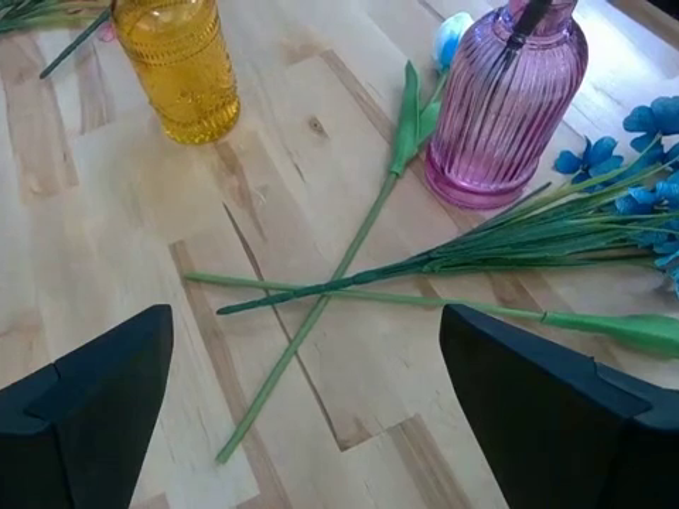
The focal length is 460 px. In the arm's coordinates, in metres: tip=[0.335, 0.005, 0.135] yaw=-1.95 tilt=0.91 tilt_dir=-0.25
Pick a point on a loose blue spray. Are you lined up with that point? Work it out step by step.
Loose blue spray: at (674, 156)
Spot straight below the gripper: (342, 432)
Gap right in the picture ≈ 0.197 m
Gap up in the picture ≈ 0.138 m
Picture right, in the arm's axes = (cos(yaw), sin(yaw)) = (cos(-1.95), sin(-1.95)) = (-0.370, -0.929)
Picture up, in the arm's axes = (-sin(yaw), cos(yaw)) = (0.929, -0.370)
Move = gap right · picture right + gap up · picture up = 0.197 · (-0.370, -0.929) + 0.138 · (0.929, -0.370) = (0.055, -0.234) m
Goal = tip + move = (0.335, 0.005) + (0.055, -0.234) = (0.390, -0.229) m
Distance to move = √(0.055² + (-0.234)²) = 0.240 m
Lined up (within 0.02 m)? 0.240 ≥ 0.02, so no
